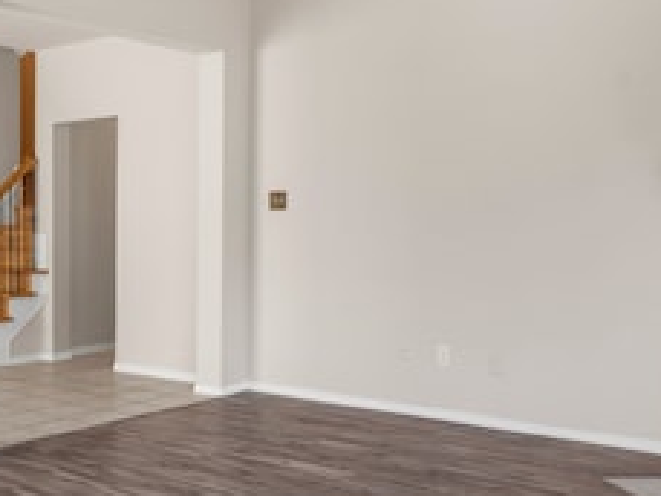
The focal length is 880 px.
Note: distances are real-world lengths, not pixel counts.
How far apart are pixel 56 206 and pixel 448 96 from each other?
154 inches

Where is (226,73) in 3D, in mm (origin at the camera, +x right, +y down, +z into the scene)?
(-777, -1267, 6288)

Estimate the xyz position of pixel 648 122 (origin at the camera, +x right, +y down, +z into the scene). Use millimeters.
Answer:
(1643, -688, 5206)

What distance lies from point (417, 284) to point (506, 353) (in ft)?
2.24

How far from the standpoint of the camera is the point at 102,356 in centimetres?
814

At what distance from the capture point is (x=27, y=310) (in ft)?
25.7

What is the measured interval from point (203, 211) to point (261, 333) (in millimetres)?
992

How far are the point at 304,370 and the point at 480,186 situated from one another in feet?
5.84

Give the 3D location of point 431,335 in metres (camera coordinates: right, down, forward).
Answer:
(0.58, 0.55, 5.84)

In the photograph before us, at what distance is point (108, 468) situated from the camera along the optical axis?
172 inches

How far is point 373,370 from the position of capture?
19.8ft

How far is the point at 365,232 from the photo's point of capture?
238 inches

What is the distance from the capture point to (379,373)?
6.01m

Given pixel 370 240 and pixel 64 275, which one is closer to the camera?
pixel 370 240

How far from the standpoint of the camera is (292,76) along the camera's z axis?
632 centimetres

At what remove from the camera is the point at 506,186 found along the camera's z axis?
18.3ft

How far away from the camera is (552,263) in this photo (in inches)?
215

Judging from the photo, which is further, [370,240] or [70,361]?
[70,361]

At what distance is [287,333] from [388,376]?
825 millimetres

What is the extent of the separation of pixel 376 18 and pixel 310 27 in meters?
0.51
